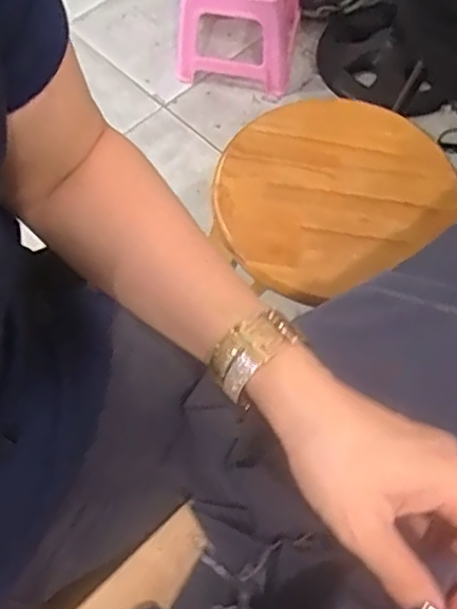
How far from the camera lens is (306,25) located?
167.6cm

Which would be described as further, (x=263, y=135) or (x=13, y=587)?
(x=263, y=135)

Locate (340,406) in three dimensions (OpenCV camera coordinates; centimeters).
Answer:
(5.3, 4.8, 31.7)

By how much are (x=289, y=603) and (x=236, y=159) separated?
0.516 metres

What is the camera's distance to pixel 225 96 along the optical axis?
62.21 inches

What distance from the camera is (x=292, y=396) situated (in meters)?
0.318

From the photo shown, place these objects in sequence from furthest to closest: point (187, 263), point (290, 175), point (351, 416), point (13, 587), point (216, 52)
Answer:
point (216, 52) → point (290, 175) → point (13, 587) → point (187, 263) → point (351, 416)

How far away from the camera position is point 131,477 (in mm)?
441

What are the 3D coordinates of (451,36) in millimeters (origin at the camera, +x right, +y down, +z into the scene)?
(280, -337, 830)

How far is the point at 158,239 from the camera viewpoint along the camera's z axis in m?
0.355

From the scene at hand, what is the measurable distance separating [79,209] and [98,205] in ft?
0.046

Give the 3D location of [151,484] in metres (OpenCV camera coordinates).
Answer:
(-0.050, 0.117, 0.443)

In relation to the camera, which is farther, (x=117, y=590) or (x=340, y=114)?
(x=340, y=114)

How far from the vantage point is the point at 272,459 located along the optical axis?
15.91 inches

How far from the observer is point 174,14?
1624 mm

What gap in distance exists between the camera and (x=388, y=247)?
2.355ft

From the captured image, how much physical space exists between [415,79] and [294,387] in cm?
72.6

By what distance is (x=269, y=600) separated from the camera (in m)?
0.386

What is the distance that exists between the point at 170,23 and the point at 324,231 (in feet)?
3.627

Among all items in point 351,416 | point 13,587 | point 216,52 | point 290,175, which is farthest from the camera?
point 216,52

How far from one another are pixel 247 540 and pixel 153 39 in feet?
4.865

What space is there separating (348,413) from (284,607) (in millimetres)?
135

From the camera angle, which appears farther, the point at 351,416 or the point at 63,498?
the point at 63,498
